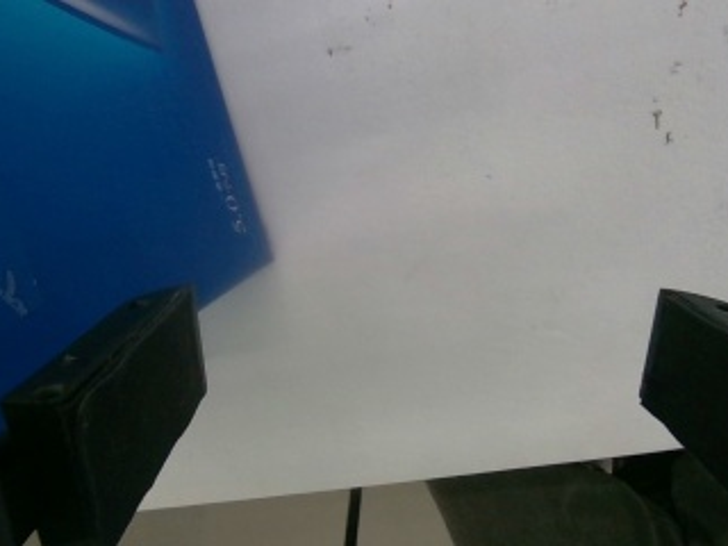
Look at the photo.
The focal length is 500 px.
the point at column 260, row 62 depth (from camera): 22 cm
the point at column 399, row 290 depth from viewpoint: 24 cm
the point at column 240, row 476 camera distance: 28 cm
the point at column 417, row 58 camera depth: 22 cm
